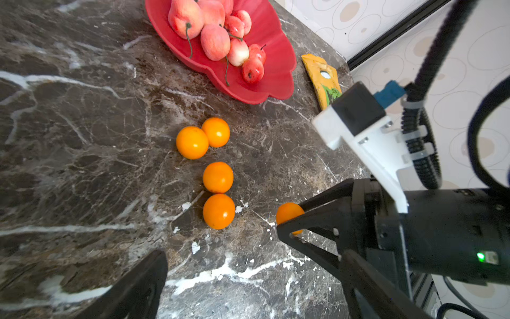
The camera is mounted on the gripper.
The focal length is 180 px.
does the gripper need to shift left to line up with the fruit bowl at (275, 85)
No

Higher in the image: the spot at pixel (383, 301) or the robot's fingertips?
The robot's fingertips

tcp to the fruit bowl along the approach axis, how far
About 24.9 cm

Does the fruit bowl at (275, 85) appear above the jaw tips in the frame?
Yes

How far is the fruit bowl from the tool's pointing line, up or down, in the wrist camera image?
Up by 5.6 cm

